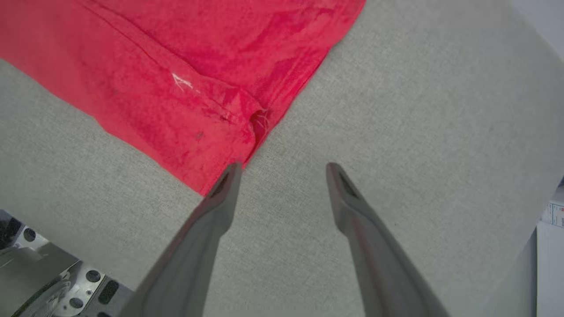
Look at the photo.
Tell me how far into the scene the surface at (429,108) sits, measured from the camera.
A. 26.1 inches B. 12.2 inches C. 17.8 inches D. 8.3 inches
D. 8.3 inches
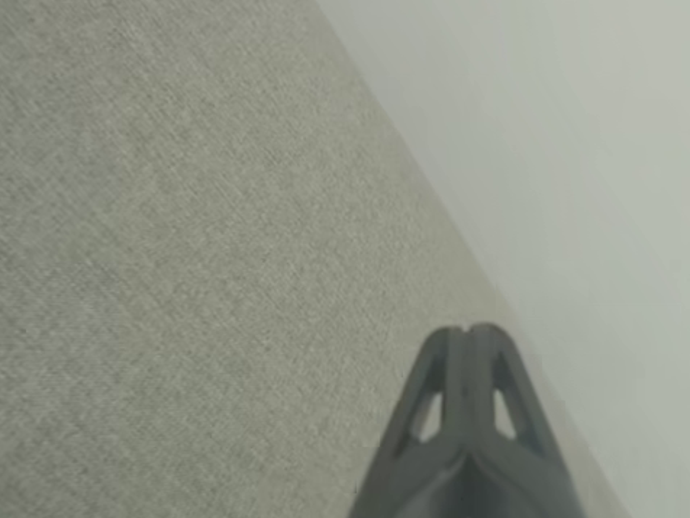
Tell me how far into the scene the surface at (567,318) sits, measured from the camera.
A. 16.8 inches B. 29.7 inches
B. 29.7 inches
